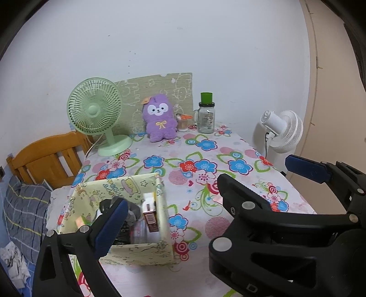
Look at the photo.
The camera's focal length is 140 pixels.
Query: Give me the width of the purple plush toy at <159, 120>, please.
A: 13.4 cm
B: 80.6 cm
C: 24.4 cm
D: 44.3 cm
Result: A: 13.4 cm
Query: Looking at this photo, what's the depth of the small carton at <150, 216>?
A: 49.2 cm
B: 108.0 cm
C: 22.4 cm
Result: C: 22.4 cm
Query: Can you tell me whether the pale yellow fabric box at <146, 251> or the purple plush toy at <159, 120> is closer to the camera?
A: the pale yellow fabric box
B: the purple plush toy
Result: A: the pale yellow fabric box
